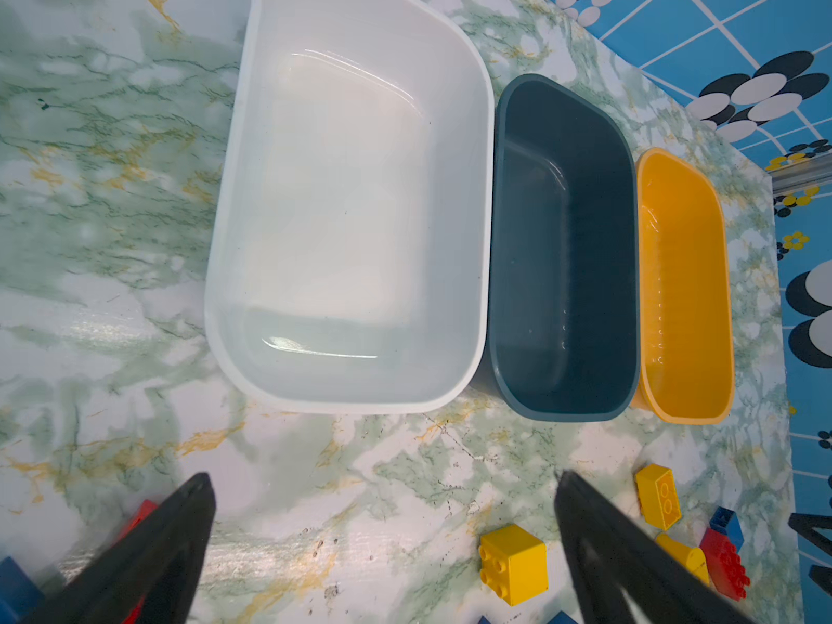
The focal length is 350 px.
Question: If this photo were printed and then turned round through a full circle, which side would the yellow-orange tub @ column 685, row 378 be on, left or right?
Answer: Right

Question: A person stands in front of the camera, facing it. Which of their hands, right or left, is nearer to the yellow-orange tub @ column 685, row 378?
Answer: Left

